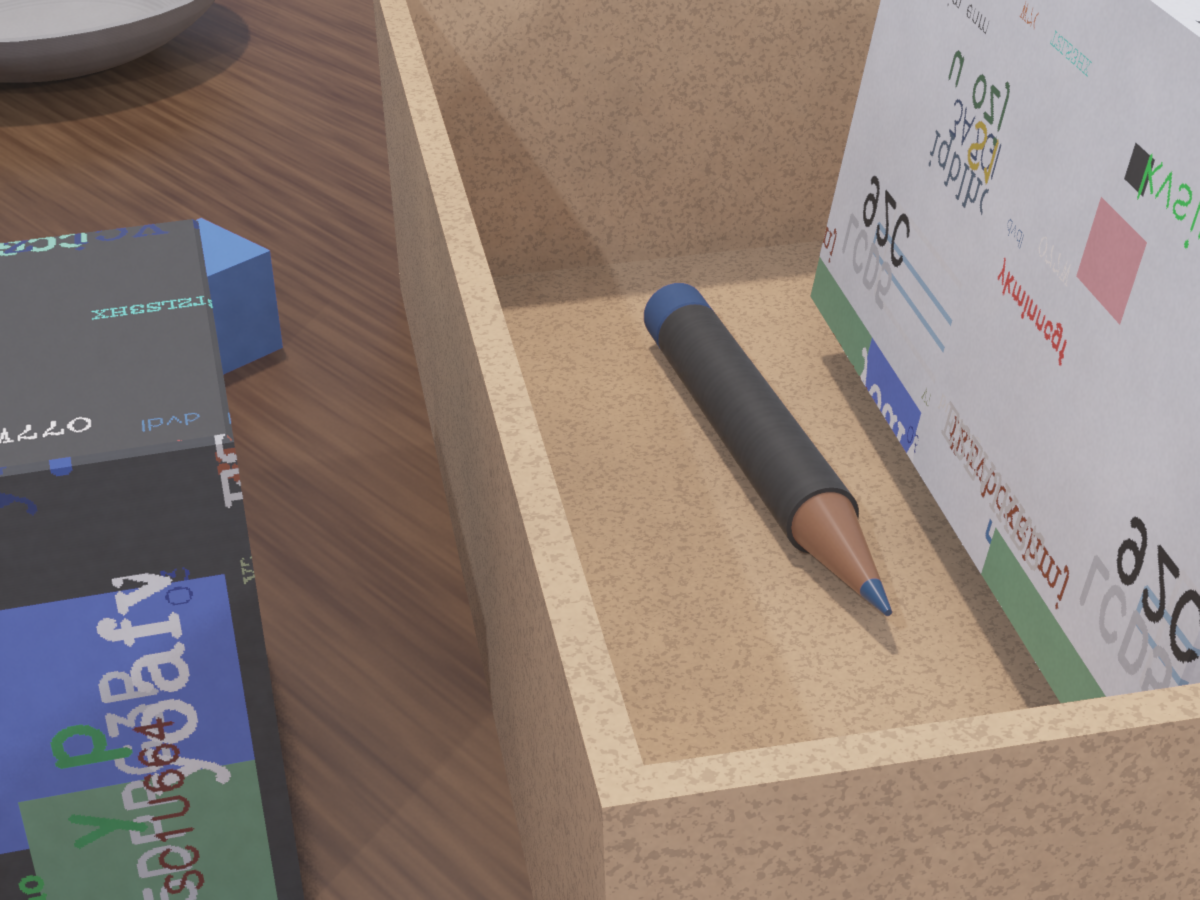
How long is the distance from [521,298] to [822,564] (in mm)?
118

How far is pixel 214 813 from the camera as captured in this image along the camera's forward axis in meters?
0.260

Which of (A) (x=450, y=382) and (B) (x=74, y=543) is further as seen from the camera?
(A) (x=450, y=382)

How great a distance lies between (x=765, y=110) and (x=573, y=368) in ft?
0.251

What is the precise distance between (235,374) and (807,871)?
245mm

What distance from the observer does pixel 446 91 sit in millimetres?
409

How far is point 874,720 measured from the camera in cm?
29.9

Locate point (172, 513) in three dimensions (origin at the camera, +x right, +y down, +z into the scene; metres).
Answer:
(-0.052, 0.008, 0.235)

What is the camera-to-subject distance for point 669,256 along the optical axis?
439 millimetres

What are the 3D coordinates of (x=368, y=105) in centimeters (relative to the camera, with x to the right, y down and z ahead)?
(-6.4, -9.5, 53.2)

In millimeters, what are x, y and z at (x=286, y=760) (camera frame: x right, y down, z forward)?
(-49, 48, 300)

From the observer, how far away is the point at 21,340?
0.834ft

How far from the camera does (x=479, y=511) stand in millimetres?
283

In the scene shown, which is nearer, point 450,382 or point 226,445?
point 226,445

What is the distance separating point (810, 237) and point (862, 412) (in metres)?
0.077

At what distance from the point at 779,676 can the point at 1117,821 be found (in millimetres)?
119

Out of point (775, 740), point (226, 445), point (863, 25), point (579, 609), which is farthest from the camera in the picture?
point (863, 25)

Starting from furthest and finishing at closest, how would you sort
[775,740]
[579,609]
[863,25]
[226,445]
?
[863,25] → [775,740] → [226,445] → [579,609]

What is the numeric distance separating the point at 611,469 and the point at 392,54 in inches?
3.42

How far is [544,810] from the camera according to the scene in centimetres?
23.8

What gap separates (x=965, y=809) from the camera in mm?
187

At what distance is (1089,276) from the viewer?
0.279 meters
